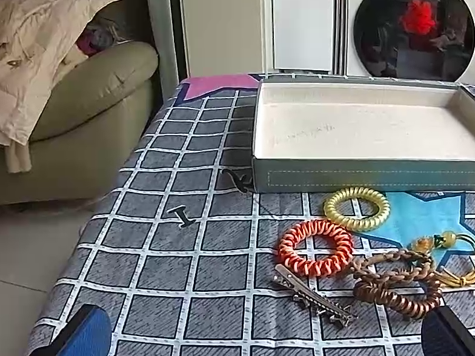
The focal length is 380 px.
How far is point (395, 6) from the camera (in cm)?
120.3
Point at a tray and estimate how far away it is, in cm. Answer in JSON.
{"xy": [323, 132], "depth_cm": 42.0}
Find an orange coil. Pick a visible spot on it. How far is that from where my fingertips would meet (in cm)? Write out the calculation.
Where the fingertips would meet: at (265, 298), depth ≈ 13.1 cm
Orange coil: at (337, 263), depth ≈ 25.2 cm
Forward = object depth − fingertip depth = 25.2 − 13.1 = 12.1 cm
Right of the fingertips ≈ 4.9 cm
Down from the fingertips ≈ 0.8 cm
Total distance = √(forward² + right² + down²) = √(12.1² + 4.9² + 0.8²) = 13.1 cm
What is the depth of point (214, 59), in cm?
116.1
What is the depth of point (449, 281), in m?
0.238
